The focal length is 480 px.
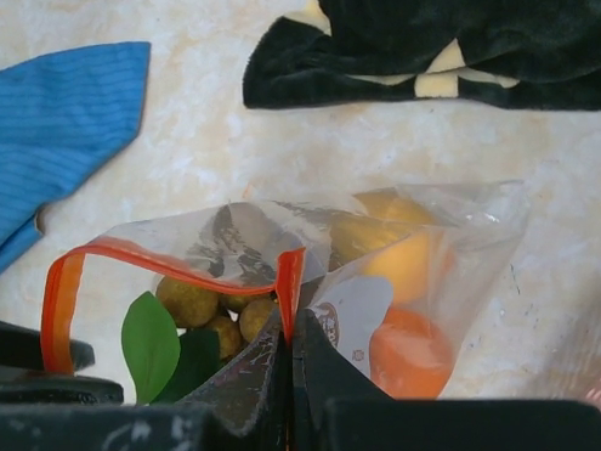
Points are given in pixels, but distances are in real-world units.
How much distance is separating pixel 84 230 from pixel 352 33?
1.047 feet

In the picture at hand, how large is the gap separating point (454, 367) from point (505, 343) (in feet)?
0.141

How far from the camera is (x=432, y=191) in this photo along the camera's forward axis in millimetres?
397

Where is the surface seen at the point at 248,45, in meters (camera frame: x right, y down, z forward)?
(-0.052, -0.177, 0.482)

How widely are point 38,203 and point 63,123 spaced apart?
93 millimetres

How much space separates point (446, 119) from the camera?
0.410 meters

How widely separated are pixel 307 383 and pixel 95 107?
49.9 centimetres

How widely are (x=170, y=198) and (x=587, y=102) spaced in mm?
369

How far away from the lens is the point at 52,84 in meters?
0.527

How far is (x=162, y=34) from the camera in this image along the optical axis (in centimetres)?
51.4

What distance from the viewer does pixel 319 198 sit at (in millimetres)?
423

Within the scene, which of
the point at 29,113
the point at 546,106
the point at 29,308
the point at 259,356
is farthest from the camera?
the point at 29,113

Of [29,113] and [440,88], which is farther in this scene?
[29,113]

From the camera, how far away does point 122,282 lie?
457mm

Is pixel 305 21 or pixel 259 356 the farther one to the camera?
pixel 305 21

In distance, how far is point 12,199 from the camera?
476mm

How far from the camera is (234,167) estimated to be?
454mm

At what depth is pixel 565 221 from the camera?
366 millimetres

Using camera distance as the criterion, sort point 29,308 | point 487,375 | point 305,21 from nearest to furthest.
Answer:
point 487,375, point 305,21, point 29,308

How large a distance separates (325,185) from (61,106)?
1.008ft

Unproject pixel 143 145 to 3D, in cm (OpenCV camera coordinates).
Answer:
(-15.8, -8.0, 48.7)

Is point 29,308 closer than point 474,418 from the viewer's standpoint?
No

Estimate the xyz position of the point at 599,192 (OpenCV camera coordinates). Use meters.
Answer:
(0.231, -0.025, 0.365)
